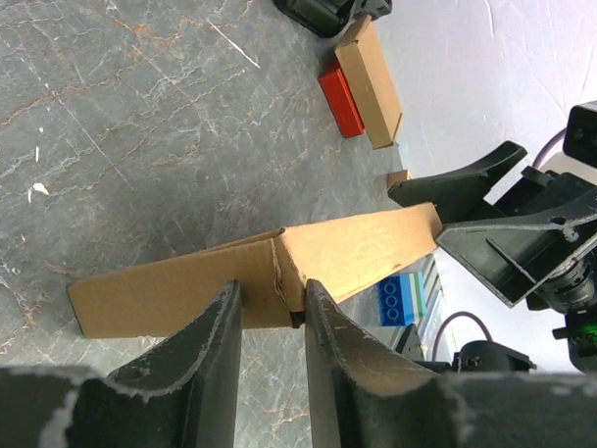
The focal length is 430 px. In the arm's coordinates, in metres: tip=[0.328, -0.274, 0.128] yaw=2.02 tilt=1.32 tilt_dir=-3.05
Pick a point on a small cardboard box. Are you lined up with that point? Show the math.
Small cardboard box: pixel (139, 301)
Going straight down, the gripper lands at: (269, 289)
Offset right in the image ≈ -0.003 m
Offset up in the image ≈ 0.000 m
Image right, in the arm's axes = (cos(yaw), sin(yaw)) = (cos(2.02), sin(2.02)) = (-0.434, 0.901)
Image up, in the arm's axes = (-sin(yaw), cos(yaw)) = (-0.901, -0.434)
Move = offset right × image right + offset up × image up = -0.003 × (-0.434, 0.901) + 0.000 × (-0.901, -0.434) = (0.001, -0.003) m
Goal = tip + move = (0.328, -0.274) + (0.001, -0.003) = (0.329, -0.277) m
Distance to move = √(0.001² + (-0.003)²) = 0.003 m
Lined up (within 0.02 m)? 0.003 < 0.02, so yes
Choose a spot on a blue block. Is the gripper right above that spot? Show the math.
Blue block: pixel (401, 296)
Going straight down, the gripper lands at: (269, 289)
Offset right in the image ≈ 0.405 m
Offset up in the image ≈ 0.041 m
Image right, in the arm's axes = (cos(yaw), sin(yaw)) = (cos(2.02), sin(2.02)) = (-0.434, 0.901)
Image up, in the arm's axes = (-sin(yaw), cos(yaw)) = (-0.901, -0.434)
Move = offset right × image right + offset up × image up = 0.405 × (-0.434, 0.901) + 0.041 × (-0.901, -0.434) = (-0.213, 0.347) m
Goal = tip + move = (0.328, -0.274) + (-0.213, 0.347) = (0.115, 0.073) m
Distance to move = √((-0.213)² + 0.347²) = 0.407 m
Lined up (within 0.02 m)? 0.407 ≥ 0.02, so no
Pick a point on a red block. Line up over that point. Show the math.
Red block: pixel (332, 78)
Going straight down, the gripper lands at: (269, 289)
Offset right in the image ≈ 0.251 m
Offset up in the image ≈ 0.271 m
Image right, in the arm's axes = (cos(yaw), sin(yaw)) = (cos(2.02), sin(2.02)) = (-0.434, 0.901)
Image up, in the arm's axes = (-sin(yaw), cos(yaw)) = (-0.901, -0.434)
Move = offset right × image right + offset up × image up = 0.251 × (-0.434, 0.901) + 0.271 × (-0.901, -0.434) = (-0.353, 0.109) m
Goal = tip + move = (0.328, -0.274) + (-0.353, 0.109) = (-0.025, -0.165) m
Distance to move = √((-0.353)² + 0.109²) = 0.369 m
Lined up already (within 0.02 m)? 0.369 ≥ 0.02, so no
